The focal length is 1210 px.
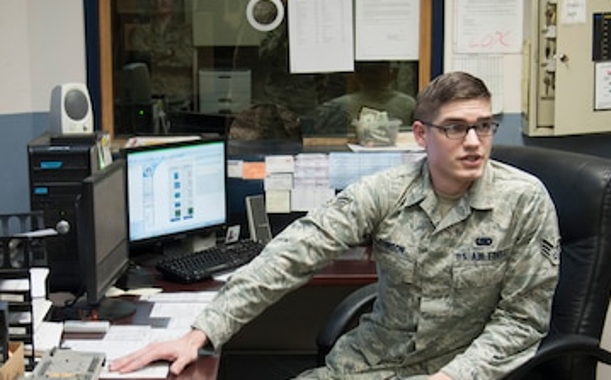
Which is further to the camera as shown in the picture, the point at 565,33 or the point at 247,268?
the point at 565,33

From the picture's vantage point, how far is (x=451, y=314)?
107 inches

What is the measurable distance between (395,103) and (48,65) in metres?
1.11

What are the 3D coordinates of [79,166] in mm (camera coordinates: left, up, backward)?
(581, 61, -3091)

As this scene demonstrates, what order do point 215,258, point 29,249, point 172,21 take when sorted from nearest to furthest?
point 29,249 < point 215,258 < point 172,21

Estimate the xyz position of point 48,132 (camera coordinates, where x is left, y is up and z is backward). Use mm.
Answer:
(818, 184, -3836)

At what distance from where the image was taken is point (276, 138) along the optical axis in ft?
13.0

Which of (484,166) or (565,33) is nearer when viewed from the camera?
(484,166)

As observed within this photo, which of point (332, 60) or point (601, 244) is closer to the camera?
point (601, 244)

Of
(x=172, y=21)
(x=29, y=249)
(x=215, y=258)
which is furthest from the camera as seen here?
(x=172, y=21)

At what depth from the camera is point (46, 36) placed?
381 centimetres

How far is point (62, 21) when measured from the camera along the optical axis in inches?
150

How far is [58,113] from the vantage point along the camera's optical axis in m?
3.46

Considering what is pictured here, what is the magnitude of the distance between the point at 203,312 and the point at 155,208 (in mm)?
864

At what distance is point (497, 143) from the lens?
350cm

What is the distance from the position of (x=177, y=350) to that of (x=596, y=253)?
97 cm

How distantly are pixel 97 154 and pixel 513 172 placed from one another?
3.58ft

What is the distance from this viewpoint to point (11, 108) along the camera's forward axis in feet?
12.4

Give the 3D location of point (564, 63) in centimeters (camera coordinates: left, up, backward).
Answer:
(-77, 37, -369)

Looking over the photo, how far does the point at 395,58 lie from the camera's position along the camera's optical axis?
390 cm

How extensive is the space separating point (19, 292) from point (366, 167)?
5.40 ft

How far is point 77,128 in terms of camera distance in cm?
348

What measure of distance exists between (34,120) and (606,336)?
72.7 inches
